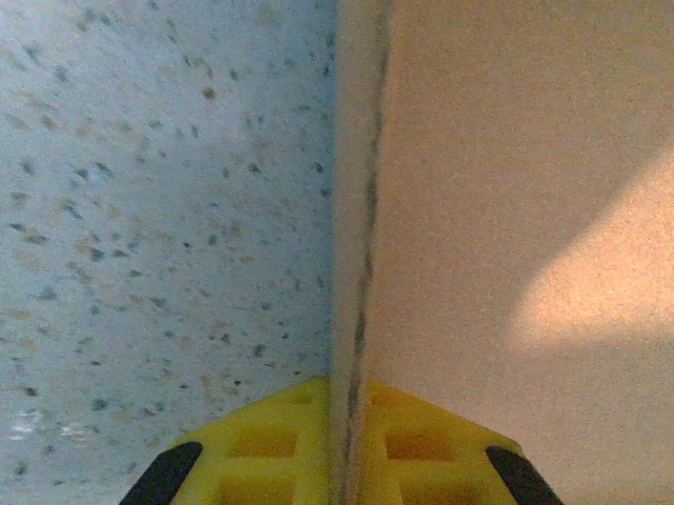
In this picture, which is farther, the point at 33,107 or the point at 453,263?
the point at 453,263

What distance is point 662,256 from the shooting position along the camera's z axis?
0.370 feet

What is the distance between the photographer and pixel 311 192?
0.094m

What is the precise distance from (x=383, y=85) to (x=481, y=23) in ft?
0.086

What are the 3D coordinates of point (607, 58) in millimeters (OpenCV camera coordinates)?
(65, -47, 98)

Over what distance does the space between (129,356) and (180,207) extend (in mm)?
33

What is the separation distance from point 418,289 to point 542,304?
0.118 feet

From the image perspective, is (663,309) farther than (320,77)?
Yes

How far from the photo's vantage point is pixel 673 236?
0.112 m

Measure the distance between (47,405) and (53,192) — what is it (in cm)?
4.4

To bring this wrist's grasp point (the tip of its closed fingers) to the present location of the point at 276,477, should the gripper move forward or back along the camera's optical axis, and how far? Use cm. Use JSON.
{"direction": "back", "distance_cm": 3.6}

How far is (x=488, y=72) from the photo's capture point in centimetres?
9.2

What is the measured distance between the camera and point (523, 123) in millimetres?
96

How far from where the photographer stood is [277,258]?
0.094m

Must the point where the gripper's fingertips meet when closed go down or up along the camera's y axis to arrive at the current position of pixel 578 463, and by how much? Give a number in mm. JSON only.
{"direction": "down", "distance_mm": 29}

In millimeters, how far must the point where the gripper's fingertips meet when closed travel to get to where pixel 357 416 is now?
22

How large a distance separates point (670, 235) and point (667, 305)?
0.021 m

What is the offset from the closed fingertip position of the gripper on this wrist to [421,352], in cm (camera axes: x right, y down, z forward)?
(2.0, -0.9, 1.0)

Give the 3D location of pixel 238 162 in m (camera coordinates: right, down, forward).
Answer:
(-0.021, -0.019, 0.088)

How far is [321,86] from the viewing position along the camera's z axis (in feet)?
0.299

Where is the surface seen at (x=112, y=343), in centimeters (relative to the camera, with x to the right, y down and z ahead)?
(-4.7, 1.9, 8.5)

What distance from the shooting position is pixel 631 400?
0.121 m

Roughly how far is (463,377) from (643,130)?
0.078 metres

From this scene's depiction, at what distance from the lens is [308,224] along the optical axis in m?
0.095

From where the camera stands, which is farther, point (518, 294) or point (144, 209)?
point (518, 294)
